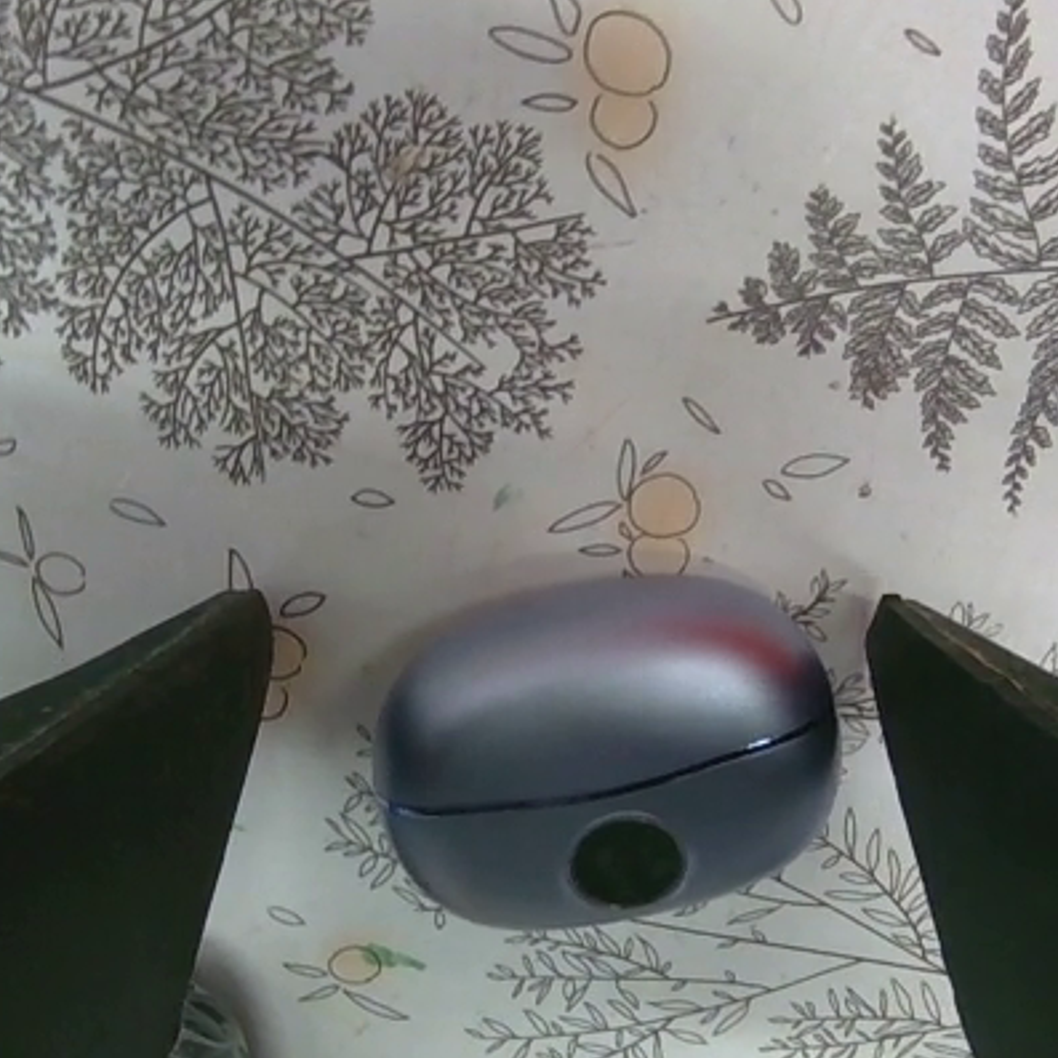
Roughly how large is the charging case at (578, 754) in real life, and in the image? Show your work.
Physical span ≈ 6.1 cm
Endpoints: (376, 790), (833, 709)
Span in the image = sqrt((833 - 376)^2 + (790 - 709)^2) = 464 px
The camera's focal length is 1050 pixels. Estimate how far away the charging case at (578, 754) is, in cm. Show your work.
Distance from the camera = focal length * physical span / span in the image = 1050 * 6.1 / 464 = 13.8 cm
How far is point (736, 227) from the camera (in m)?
0.137
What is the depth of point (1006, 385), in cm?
14.6
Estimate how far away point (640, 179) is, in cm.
13.5
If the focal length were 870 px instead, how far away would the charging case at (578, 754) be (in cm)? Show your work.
Distance from the camera = focal length * physical span / span in the image = 870 * 6.1 / 464 = 11.4 cm
